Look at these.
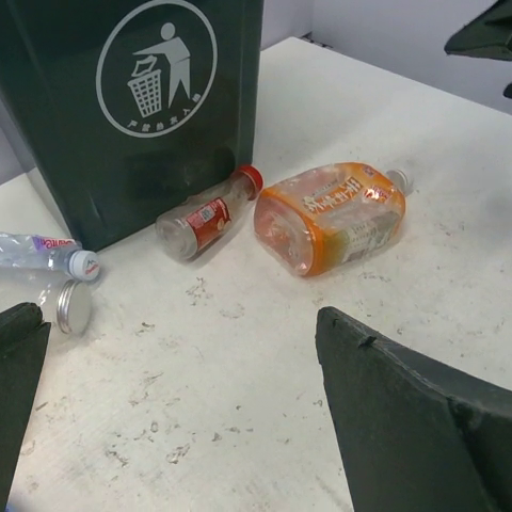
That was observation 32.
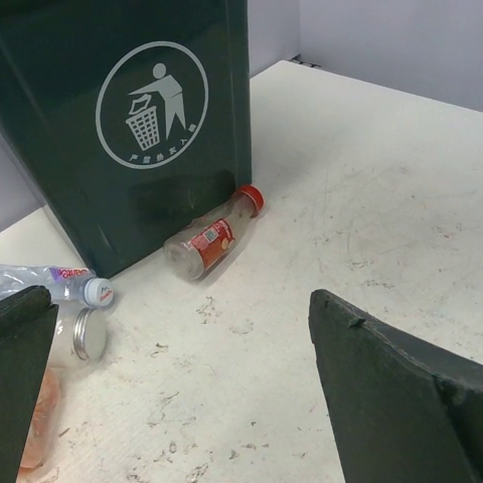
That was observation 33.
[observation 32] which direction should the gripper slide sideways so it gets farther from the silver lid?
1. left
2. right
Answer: 2. right
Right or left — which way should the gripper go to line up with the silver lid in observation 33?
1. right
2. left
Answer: 2. left
